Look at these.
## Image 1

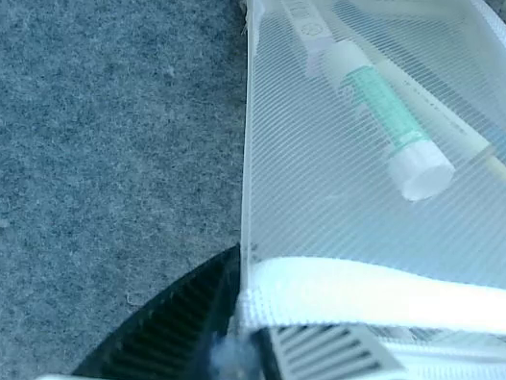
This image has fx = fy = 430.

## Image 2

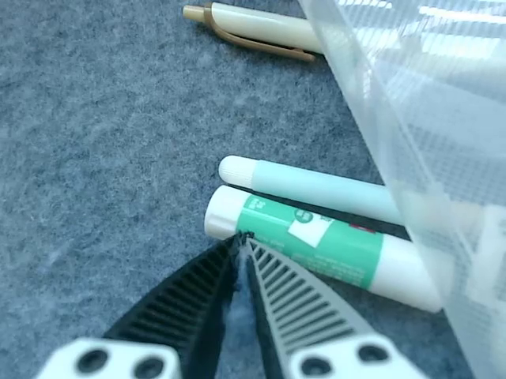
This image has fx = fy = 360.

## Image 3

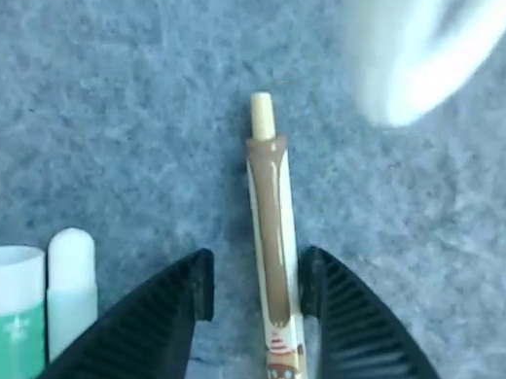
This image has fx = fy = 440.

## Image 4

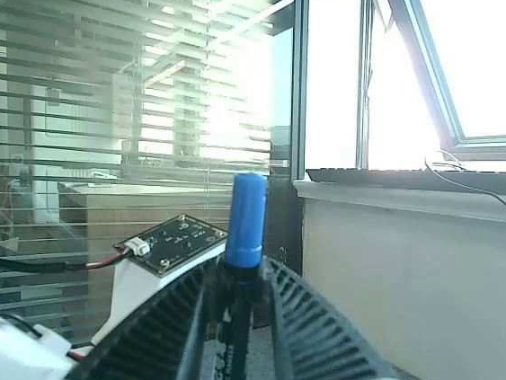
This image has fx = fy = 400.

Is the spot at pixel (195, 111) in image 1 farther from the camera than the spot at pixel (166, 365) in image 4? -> yes
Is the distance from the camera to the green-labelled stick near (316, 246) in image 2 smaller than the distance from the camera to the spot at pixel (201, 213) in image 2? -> yes
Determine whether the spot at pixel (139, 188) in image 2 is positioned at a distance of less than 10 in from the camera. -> yes
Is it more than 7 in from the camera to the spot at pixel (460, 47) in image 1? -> yes
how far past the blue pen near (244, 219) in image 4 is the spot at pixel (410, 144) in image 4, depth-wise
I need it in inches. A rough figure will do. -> 33 in
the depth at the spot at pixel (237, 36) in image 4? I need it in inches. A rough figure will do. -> 29 in
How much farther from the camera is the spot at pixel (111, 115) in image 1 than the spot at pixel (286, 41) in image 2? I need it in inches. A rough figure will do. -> 4 in
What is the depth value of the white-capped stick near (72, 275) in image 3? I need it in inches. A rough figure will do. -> 4 in
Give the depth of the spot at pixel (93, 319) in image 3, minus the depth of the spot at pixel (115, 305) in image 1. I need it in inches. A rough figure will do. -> -5 in
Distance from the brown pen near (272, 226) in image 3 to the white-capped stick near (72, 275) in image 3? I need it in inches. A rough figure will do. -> 2 in
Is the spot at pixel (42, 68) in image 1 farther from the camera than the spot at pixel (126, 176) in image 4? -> no
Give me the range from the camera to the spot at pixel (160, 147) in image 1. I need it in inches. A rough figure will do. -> 10 in
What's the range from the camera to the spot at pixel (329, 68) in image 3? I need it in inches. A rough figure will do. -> 4 in
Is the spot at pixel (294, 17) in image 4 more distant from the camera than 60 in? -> no
